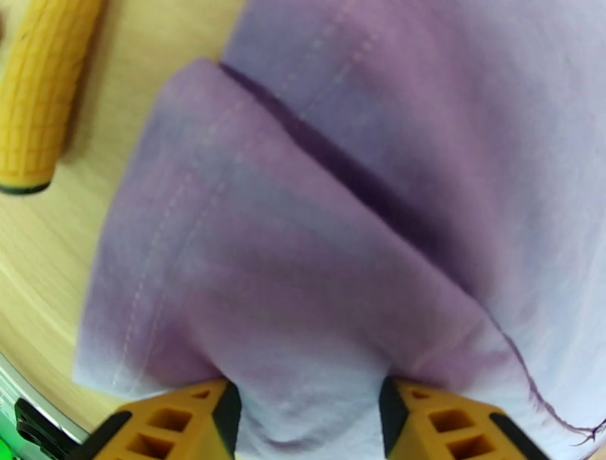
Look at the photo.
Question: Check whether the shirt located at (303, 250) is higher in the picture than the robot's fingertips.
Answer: Yes

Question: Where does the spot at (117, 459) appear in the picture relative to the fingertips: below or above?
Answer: Below

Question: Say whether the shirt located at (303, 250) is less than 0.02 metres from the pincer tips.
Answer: No

